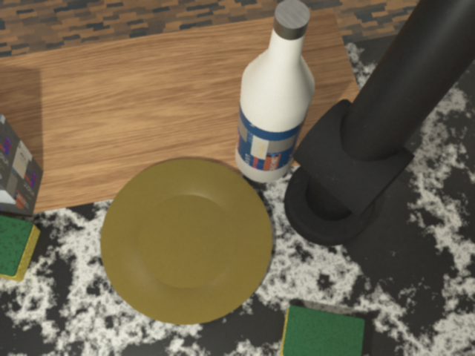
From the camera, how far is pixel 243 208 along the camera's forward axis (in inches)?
29.00

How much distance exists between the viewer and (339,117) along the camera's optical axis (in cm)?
58.1

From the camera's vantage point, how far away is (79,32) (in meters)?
1.621

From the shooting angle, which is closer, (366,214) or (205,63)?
(366,214)

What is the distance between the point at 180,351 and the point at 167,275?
9.1cm

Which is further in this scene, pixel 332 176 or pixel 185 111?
pixel 185 111

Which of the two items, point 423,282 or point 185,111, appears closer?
point 423,282

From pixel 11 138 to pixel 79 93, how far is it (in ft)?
0.588

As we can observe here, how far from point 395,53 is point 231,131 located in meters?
0.329

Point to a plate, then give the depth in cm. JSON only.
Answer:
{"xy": [185, 242], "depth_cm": 72.5}

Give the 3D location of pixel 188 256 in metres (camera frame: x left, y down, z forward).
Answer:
(0.060, 0.097, 0.718)

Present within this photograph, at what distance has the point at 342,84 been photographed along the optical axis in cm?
82.2

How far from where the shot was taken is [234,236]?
73.0 centimetres

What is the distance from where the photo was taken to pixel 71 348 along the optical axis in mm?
677

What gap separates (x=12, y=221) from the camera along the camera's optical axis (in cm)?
69.3

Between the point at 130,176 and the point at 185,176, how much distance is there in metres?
0.072

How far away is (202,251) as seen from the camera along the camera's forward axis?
72.1 cm

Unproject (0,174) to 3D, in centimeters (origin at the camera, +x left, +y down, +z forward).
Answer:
(25.2, -0.4, 62.0)
